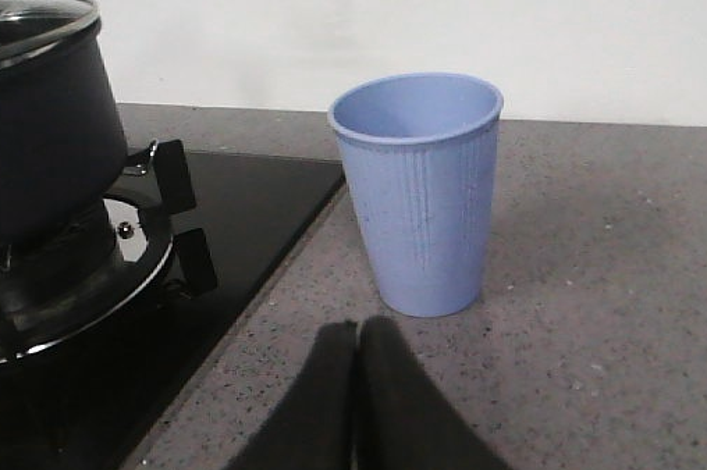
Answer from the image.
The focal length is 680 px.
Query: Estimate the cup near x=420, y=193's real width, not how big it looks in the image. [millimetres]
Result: Something like 65 millimetres.
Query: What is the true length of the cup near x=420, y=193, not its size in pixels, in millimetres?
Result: Maybe 123 millimetres.
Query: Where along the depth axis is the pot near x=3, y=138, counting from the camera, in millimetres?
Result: 312 millimetres from the camera.
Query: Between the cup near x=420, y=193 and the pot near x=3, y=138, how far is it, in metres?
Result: Approximately 0.191 metres.
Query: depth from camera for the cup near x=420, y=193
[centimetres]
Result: Depth: 29.5 centimetres.
